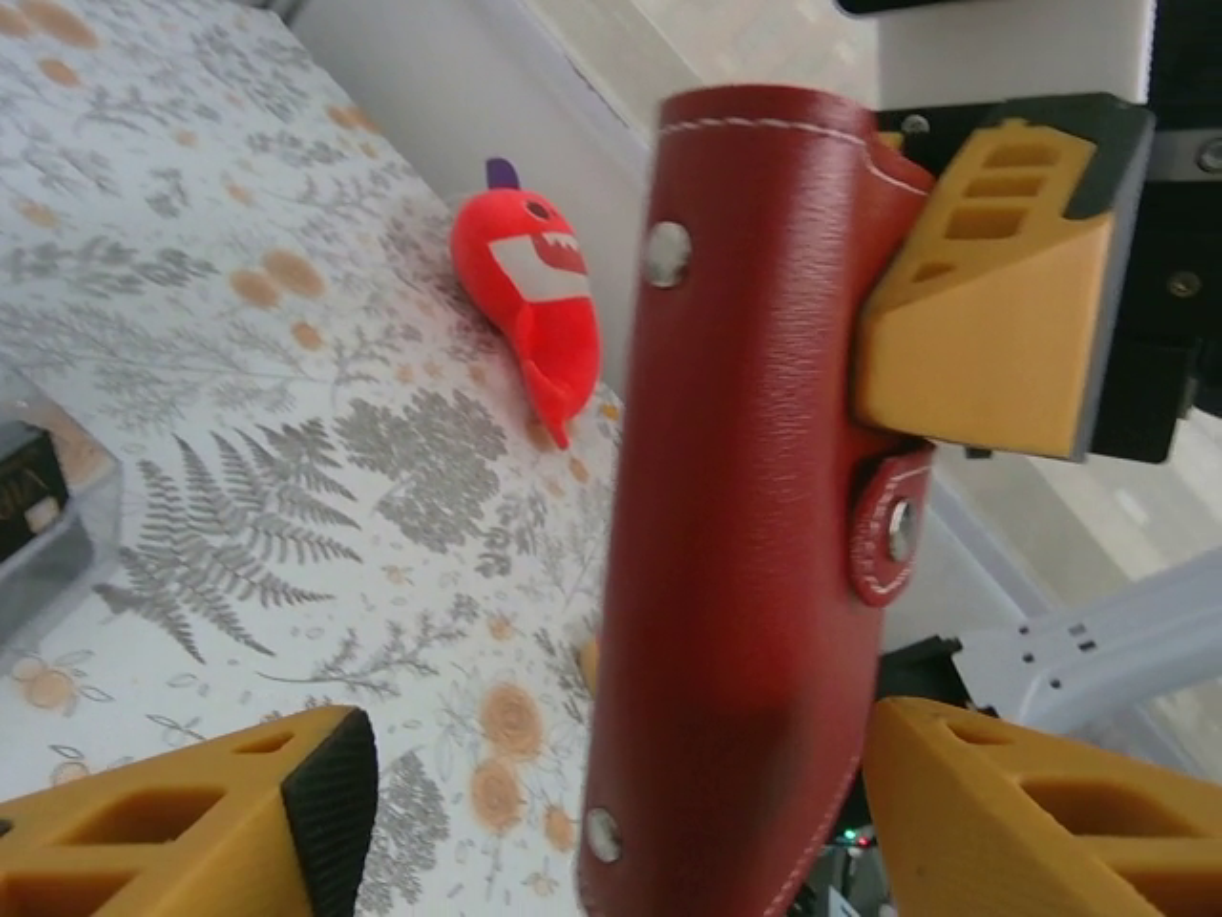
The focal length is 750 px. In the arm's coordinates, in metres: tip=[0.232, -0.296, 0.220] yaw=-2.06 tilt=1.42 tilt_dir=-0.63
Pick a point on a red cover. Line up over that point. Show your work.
Red cover: at (739, 635)
Going straight down, the gripper lands at: (618, 738)
Gap right in the image ~ -0.001 m
Gap up in the image ~ 0.003 m
Image right, in the arm's axes = (cos(yaw), sin(yaw)) = (cos(-2.06), sin(-2.06)) = (-0.470, -0.883)
Image up, in the arm's axes = (-sin(yaw), cos(yaw)) = (0.883, -0.470)
Move = gap right * image right + gap up * image up = -0.001 * (-0.470, -0.883) + 0.003 * (0.883, -0.470) = (0.003, -0.001) m
New position = tip + move = (0.232, -0.296) + (0.003, -0.001) = (0.235, -0.297) m
Length of the move = sqrt(0.003**2 + (-0.001)**2) = 0.003 m
Already lined up (within 0.02 m)? 0.003 < 0.02, so yes
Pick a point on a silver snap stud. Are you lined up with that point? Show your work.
Silver snap stud: at (669, 247)
Going straight down, the gripper lands at: (618, 738)
Gap right in the image ~ -0.032 m (as if seen from straight overhead; perspective puts the point's pixel right of the landing spot)
Gap up in the image ~ 0.022 m
Image right, in the arm's axes = (cos(yaw), sin(yaw)) = (cos(-2.06), sin(-2.06)) = (-0.470, -0.883)
Image up, in the arm's axes = (-sin(yaw), cos(yaw)) = (0.883, -0.470)
Move = gap right * image right + gap up * image up = -0.032 * (-0.470, -0.883) + 0.022 * (0.883, -0.470) = (0.034, 0.018) m
New position = tip + move = (0.232, -0.296) + (0.034, 0.018) = (0.266, -0.278) m
Length of the move = sqrt(0.034**2 + 0.018**2) = 0.038 m
Lined up (within 0.02 m)? 0.038 >= 0.02, so no
